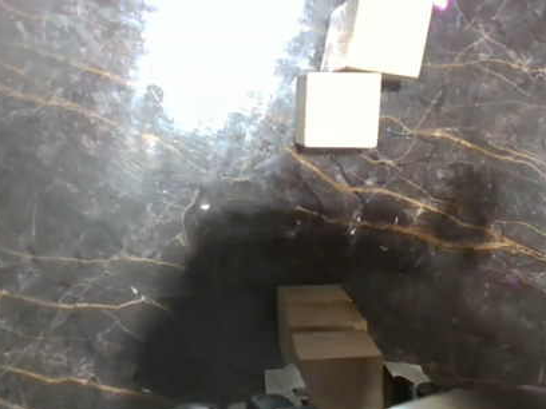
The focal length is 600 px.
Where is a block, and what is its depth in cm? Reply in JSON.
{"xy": [339, 95], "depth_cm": 24.4}
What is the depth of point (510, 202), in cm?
28.6
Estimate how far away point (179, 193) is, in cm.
28.0
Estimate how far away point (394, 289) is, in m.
0.29
